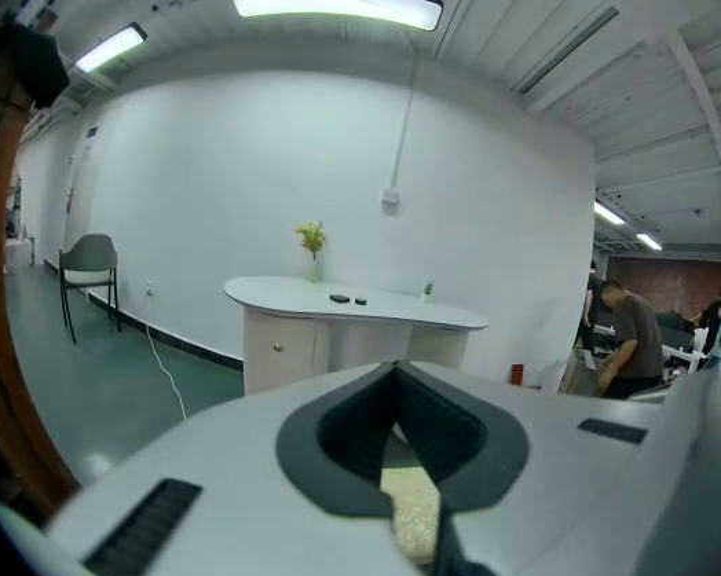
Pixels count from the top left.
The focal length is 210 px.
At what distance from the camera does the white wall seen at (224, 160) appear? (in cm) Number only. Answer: 114.9
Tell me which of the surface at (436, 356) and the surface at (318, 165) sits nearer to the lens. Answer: surface at (436, 356)
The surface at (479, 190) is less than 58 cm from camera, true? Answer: No.
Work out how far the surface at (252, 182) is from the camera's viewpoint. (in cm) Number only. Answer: 117.0
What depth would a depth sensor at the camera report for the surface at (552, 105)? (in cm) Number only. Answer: 88.0
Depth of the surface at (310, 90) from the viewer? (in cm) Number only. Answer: 104.8
